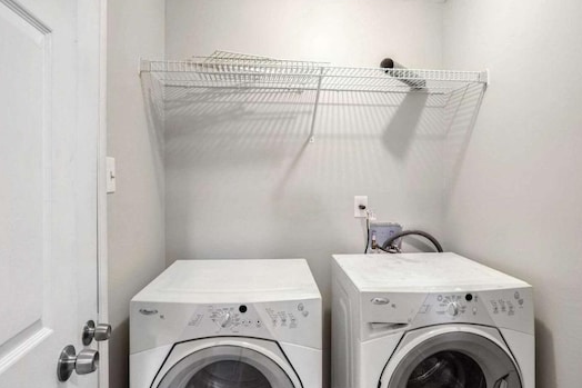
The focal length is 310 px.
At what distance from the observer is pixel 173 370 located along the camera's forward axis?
1103 mm

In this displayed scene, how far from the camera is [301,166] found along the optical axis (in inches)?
72.4

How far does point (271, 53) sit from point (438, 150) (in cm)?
119

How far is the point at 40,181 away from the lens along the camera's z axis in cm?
62

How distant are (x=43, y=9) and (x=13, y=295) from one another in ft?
1.79

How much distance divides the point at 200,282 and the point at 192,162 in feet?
2.49

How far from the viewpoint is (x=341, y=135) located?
1.85 meters

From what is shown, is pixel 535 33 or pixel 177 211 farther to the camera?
pixel 177 211

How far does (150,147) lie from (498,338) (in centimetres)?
171

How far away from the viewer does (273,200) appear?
184 cm

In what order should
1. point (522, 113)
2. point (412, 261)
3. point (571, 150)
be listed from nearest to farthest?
point (571, 150) < point (522, 113) < point (412, 261)

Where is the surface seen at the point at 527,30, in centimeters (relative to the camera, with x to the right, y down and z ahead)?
(100, -69, 124)

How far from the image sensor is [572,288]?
107 cm

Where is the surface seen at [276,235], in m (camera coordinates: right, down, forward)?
(-0.09, 0.24, 1.84)

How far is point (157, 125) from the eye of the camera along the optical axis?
1665 mm

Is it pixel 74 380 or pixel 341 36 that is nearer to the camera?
pixel 74 380

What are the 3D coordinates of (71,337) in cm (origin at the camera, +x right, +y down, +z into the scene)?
(-51, 33, 74)

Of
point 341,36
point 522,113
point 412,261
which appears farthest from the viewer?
point 341,36

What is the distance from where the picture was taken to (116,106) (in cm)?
117

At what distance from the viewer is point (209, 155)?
181 cm

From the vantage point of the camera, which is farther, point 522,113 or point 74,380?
point 522,113

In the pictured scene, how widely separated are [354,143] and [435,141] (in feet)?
1.71

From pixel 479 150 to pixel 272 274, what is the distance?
48.8 inches
